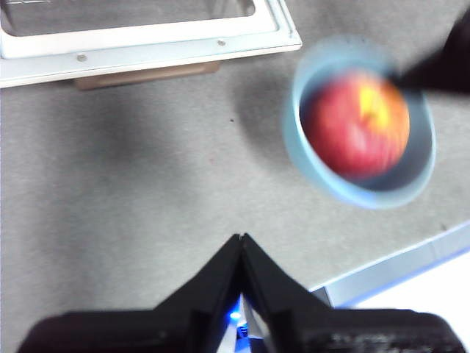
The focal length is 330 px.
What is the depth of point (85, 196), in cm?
28.5
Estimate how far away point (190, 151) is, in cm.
32.3
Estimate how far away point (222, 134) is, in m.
0.34
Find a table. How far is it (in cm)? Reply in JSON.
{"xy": [147, 190], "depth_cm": 30.1}
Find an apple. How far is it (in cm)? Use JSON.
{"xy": [357, 126], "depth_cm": 27.0}
